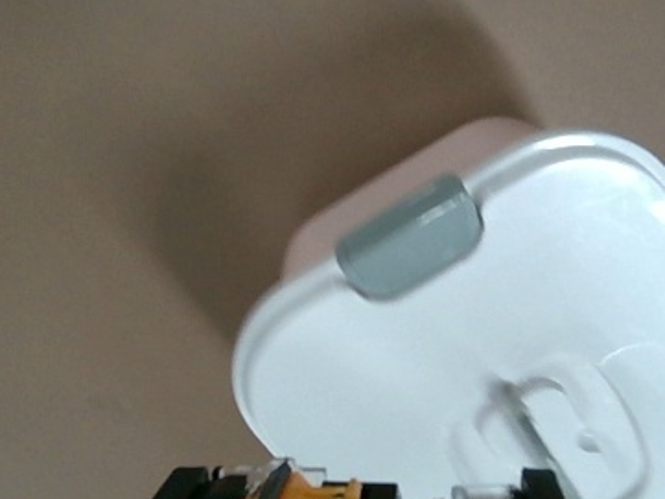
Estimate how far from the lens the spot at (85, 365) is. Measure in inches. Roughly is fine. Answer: 20
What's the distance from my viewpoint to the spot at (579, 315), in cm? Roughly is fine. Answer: 34
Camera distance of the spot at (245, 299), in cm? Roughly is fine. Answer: 50
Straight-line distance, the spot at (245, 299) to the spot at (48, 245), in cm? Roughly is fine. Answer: 13
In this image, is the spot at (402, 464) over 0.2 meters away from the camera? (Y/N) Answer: Y.
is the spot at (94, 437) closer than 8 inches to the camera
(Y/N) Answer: N.
